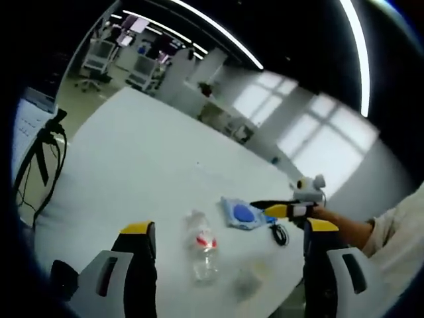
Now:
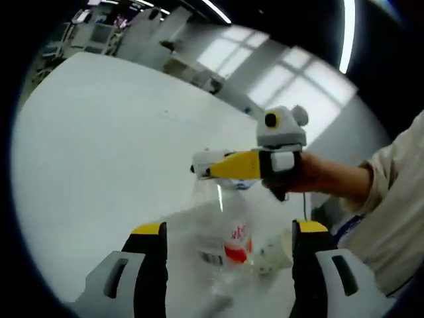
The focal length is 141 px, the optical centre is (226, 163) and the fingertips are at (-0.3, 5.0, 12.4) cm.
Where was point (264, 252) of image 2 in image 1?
[241, 270]
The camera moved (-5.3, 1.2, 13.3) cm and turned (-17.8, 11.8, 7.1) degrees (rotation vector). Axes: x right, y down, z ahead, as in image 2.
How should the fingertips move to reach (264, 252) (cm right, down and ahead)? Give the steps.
Same point in image 1: (241, 270)
Lens distortion: too large to triangulate
Estimated depth ~ 19.7 cm
Right of the camera ~ 6.3 cm
Down from the camera ~ 14.9 cm
From the fingertips = (right, down, depth) - fingertips = (6.3, 14.9, 19.7) - (-0.3, 5.0, 12.4) = (6.6, 9.9, 7.3) cm
Between the fingers? no
